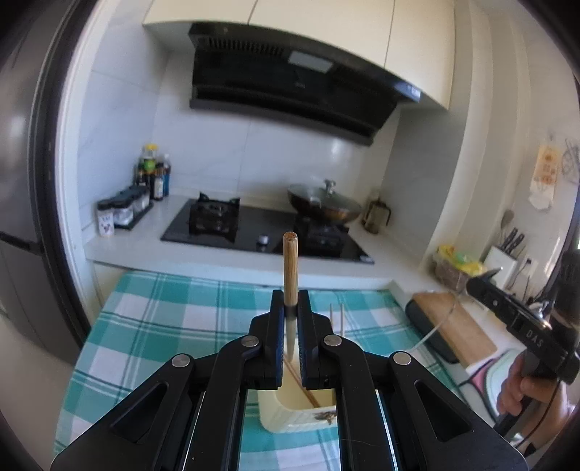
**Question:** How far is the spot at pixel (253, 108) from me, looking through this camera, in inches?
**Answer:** Its depth is about 32.0in.

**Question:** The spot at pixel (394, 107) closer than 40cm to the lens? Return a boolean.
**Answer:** false

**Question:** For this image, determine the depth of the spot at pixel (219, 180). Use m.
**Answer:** I'd estimate 1.015m.

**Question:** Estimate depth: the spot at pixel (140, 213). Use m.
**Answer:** That's 0.691m.

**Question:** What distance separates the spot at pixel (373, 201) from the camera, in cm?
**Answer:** Roughly 111.2cm.

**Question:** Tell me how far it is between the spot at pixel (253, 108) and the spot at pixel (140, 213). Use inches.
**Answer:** My estimate is 24.3in.

